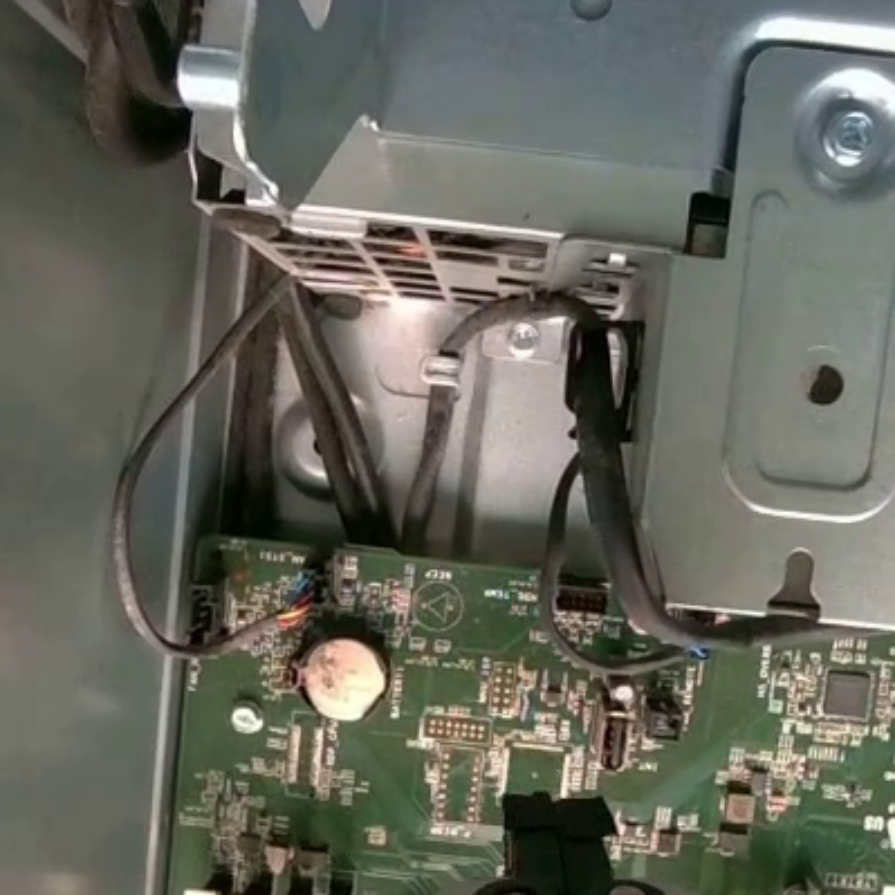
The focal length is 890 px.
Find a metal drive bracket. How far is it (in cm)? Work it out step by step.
Location: (819, 362)
Edge pixels: (789, 602), (849, 55)
Size in the image = sqrt((849 - 789)^2 + (602 - 55)^2) = 550 px
Real size: about 8.0 cm
Depth = focal length * real size / size in the image = 890 * 8.0 / 550 = 12.9 cm
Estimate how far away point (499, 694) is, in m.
0.218
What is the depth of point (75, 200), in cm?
14.7
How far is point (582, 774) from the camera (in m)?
0.219
